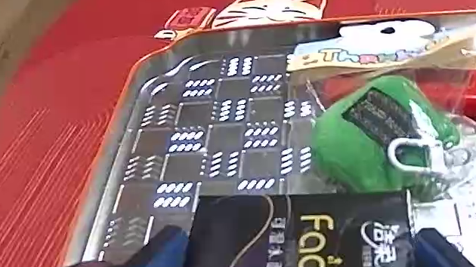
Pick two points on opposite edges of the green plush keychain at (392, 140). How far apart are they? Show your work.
Real span ~ 4.3 cm
Opposite edges: (325, 112), (444, 162)
Span in the image = sqrt((444 - 325)**2 + (162 - 112)**2) = 129 px
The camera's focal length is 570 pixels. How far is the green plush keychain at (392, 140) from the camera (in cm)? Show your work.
Distance = focal length * real span / span in the image = 570 * 4.3 / 129 = 19.0 cm
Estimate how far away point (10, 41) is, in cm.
117.5
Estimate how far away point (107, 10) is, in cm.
31.7
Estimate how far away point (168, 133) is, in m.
0.224
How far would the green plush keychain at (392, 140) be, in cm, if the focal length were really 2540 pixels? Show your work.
Distance = focal length * real span / span in the image = 2540 * 4.3 / 129 = 84.7 cm
